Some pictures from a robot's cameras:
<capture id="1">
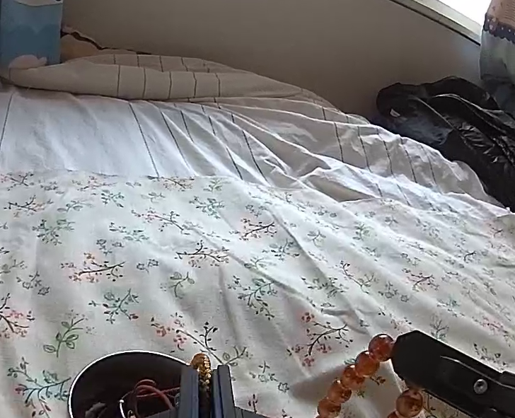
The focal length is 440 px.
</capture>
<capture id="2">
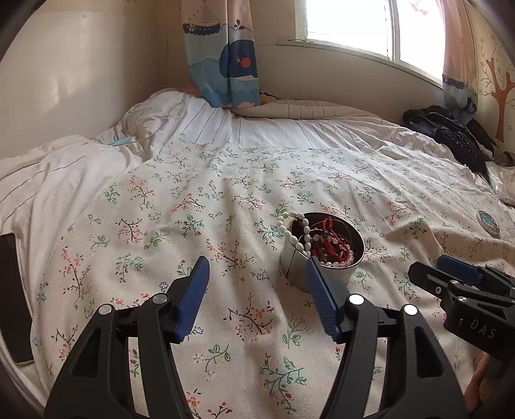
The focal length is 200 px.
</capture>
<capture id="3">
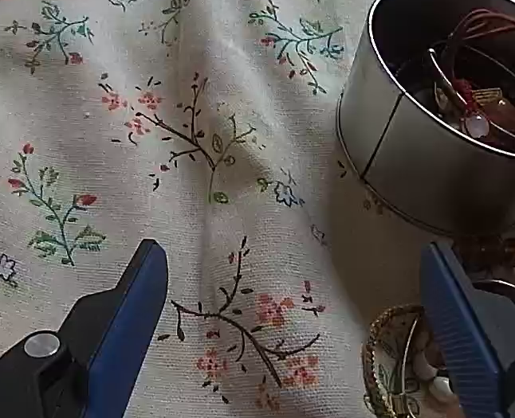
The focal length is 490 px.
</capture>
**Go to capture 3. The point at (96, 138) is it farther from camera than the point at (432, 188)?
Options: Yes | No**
Yes

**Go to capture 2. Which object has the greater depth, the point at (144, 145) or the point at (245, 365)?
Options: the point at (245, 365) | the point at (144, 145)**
the point at (144, 145)

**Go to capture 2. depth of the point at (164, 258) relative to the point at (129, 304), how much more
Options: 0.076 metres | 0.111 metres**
0.076 metres

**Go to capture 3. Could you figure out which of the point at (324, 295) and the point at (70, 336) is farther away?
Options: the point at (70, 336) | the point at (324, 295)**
the point at (324, 295)

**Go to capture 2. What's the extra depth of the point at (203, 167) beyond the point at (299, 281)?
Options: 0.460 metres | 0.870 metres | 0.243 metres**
0.243 metres

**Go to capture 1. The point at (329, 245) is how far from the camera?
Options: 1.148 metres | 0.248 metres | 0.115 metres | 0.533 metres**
0.533 metres

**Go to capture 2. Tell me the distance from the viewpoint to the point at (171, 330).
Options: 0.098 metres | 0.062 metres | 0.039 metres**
0.062 metres

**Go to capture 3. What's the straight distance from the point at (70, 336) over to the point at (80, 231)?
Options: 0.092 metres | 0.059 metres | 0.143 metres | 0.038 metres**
0.092 metres

